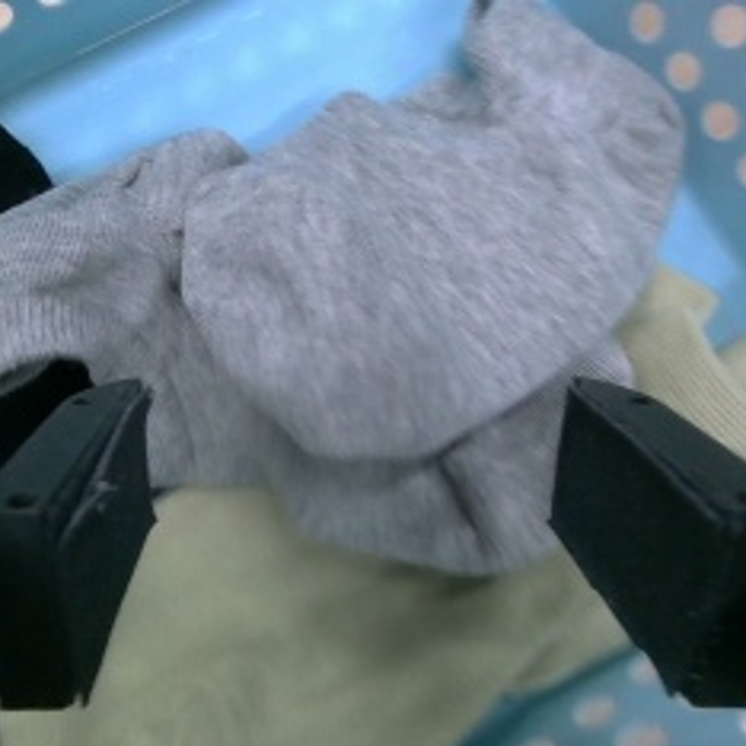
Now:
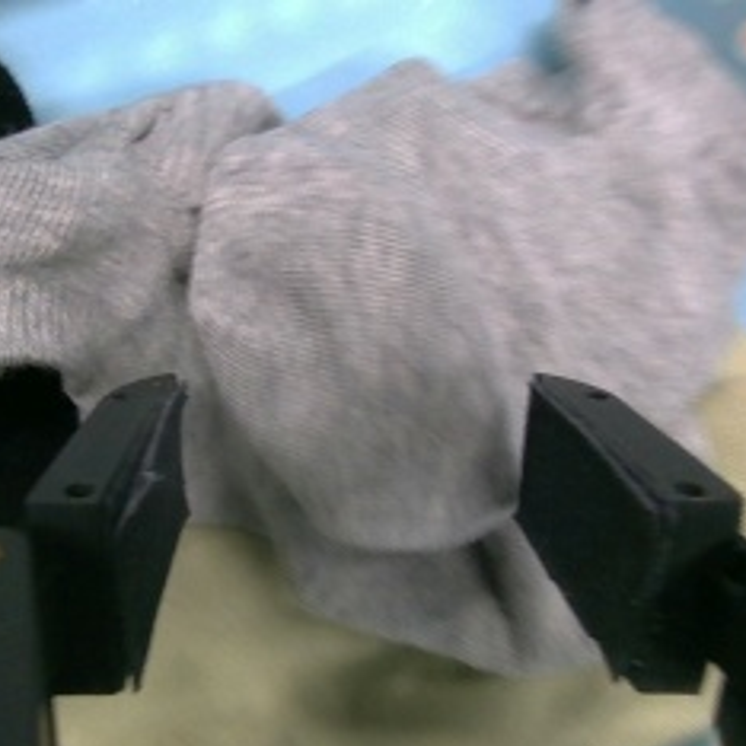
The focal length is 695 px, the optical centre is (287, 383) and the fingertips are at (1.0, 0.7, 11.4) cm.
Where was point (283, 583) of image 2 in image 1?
[292, 529]
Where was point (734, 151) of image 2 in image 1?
[628, 119]
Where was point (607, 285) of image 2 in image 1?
[524, 245]
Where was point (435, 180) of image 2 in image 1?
[371, 186]
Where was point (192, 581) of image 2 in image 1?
[215, 534]
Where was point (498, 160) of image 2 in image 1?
[421, 161]
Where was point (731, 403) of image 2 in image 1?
[656, 330]
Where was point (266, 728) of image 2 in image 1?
[287, 654]
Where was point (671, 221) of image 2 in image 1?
[570, 184]
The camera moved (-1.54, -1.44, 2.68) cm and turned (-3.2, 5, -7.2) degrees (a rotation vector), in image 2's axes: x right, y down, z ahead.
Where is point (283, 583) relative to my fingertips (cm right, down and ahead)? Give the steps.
Match in image 1: (292, 529)
Lens distortion: small
Without the rotation = (292, 529) rotated by (3.2, -5, 7.2) degrees = (216, 485)
Shift in y = 485 − 583 = -98 px
Pixels from centre = 485 − 383 = 102 px
Depth = (focal length × move down − pixels from centre × move ahead) / shift = (695 × (-1.44) − 102 × 2.68) / (-98) = (-1000.8 − 273.36) / (-98) = -1274.16 / (-98) = 13.0 cm
Right of the camera = (x − centre x) × depth / focal length = (283 − 287) × 13.0 / 695 = -0.1 cm
Down from the camera = (y − centre y) × depth / focal length = (583 − 383) × 13.0 / 695 = 3.7 cm
From the fingertips = (right, down, depth) − fingertips = (-0.1, 3.7, 13.0) − (1.0, 0.7, 11.4) = (-1.1, 3.0, 1.6) cm
Would closing now pinch that exact spot? no
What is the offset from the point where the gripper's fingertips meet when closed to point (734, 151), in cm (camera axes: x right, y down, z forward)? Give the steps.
Match in image 1: (628, 119)
Lens distortion: small
Without the rotation = (628, 119) rotated by (3.2, -5, 7.2) degrees = (594, 126)
Shift in x = 594 − 734 = -140 px
Pixels from centre = 594 − 287 = 307 px
Depth = (focal length × move right − pixels from centre × move ahead) / shift = (695 × (-1.54) − 307 × 2.68) / (-140) = (-1070.3 − 822.76) / (-140) = -1893.06 / (-140) = 13.5 cm
Right of the camera = (x − centre x) × depth / focal length = (734 − 287) × 13.5 / 695 = 8.7 cm
Down from the camera = (y − centre y) × depth / focal length = (151 − 383) × 13.5 / 695 = -4.5 cm
From the fingertips = (right, down, depth) − fingertips = (8.7, -4.5, 13.5) − (1.0, 0.7, 11.4) = (7.7, -5.2, 2.1) cm
Would closing now pinch that exact spot? no
